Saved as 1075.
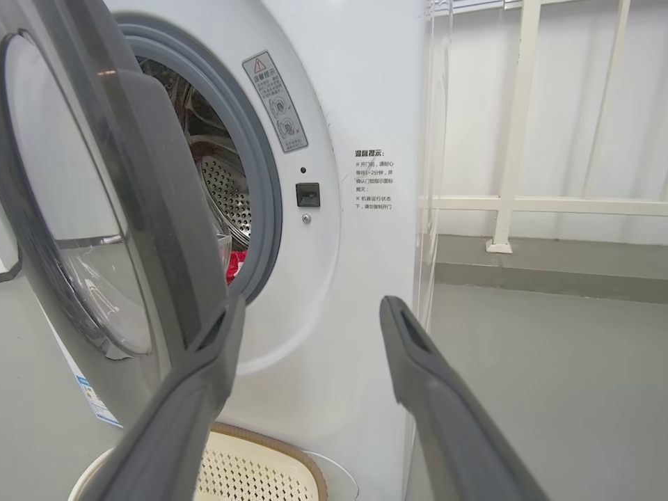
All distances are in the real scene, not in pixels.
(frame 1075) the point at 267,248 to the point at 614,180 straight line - 127.6 cm
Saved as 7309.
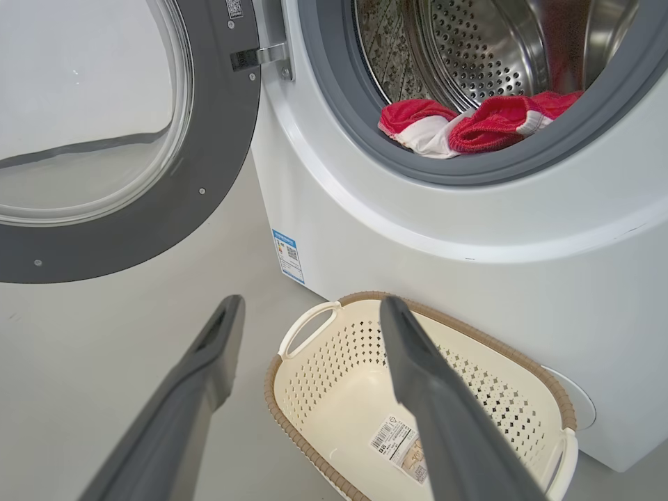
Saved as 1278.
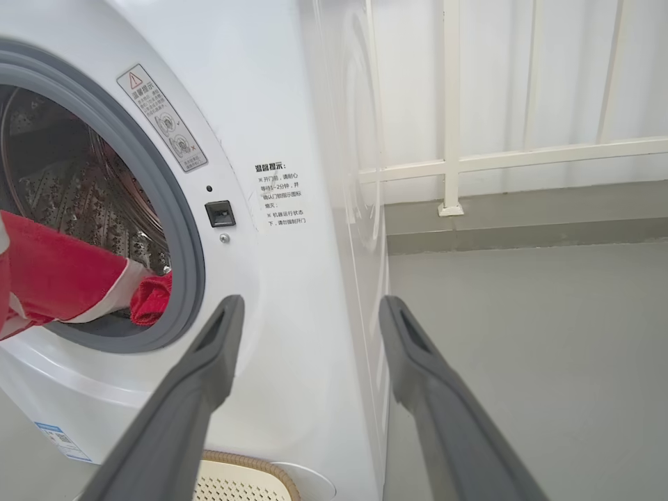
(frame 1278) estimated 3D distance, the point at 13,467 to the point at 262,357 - 76.0 cm
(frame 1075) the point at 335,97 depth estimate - 27.1 cm
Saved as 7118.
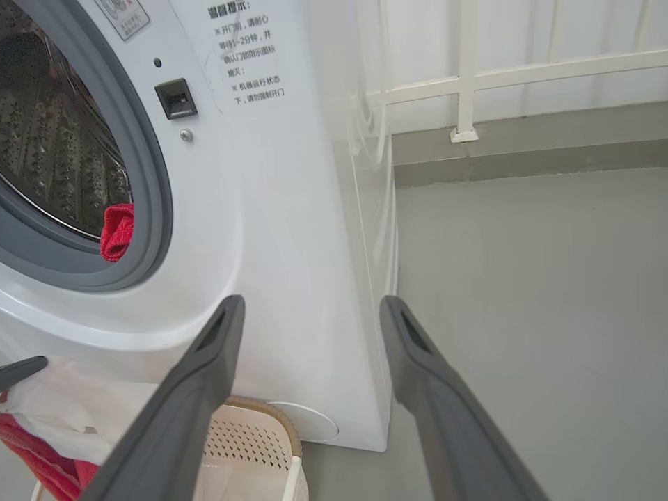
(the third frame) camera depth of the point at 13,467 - 60.9 cm
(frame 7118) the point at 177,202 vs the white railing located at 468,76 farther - The white railing located at 468,76
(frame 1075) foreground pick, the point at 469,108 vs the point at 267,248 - The point at 267,248
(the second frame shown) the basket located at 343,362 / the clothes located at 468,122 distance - 37.0 cm
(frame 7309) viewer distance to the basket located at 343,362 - 53.5 cm
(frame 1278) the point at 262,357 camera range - 33.7 cm
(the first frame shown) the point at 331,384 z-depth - 38.2 cm
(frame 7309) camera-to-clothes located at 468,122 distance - 39.8 cm
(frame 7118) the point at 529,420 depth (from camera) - 48.4 cm
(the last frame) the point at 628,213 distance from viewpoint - 82.5 cm
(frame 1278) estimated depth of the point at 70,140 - 62.1 cm
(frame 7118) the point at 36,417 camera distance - 22.6 cm
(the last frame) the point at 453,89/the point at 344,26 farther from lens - The point at 453,89
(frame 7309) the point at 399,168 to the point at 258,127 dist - 24.5 cm
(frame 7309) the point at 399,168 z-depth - 42.0 cm
